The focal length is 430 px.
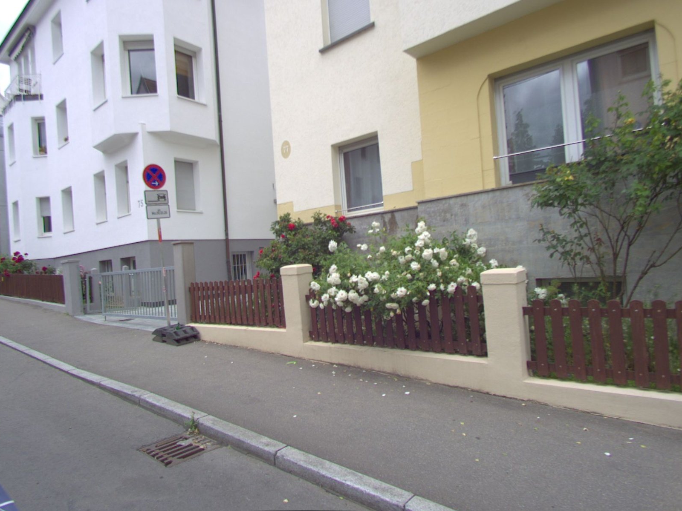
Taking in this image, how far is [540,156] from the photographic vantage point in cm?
608

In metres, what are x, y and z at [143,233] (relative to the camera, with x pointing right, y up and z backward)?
(-5.55, 0.59, -11.57)

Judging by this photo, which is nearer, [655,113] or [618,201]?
[655,113]

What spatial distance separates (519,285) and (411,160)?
3.87 m

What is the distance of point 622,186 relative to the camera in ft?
15.7

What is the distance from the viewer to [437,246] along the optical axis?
4.36 metres

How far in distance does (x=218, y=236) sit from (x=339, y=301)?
9277 millimetres

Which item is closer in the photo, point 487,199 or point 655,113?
point 655,113

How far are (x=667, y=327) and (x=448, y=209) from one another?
3.03 meters

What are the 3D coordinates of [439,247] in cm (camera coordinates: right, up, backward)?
(115, 10, -513)

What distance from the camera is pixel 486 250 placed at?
226 inches

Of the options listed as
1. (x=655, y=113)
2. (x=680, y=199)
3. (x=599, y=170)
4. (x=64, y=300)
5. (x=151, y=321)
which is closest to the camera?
(x=599, y=170)

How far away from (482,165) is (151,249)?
30.3 ft

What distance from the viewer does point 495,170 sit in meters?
6.01

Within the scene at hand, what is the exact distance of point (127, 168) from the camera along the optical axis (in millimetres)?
12799

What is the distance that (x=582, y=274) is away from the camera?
4898 millimetres

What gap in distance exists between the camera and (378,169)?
8199 millimetres

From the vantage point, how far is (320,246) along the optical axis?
7705mm

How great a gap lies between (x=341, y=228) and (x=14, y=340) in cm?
631

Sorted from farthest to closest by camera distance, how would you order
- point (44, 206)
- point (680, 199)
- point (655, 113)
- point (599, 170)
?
point (44, 206), point (680, 199), point (655, 113), point (599, 170)

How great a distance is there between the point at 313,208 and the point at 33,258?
13.9 meters

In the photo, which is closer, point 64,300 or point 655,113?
point 655,113

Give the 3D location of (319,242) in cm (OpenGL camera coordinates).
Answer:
(-39, 22, -766)
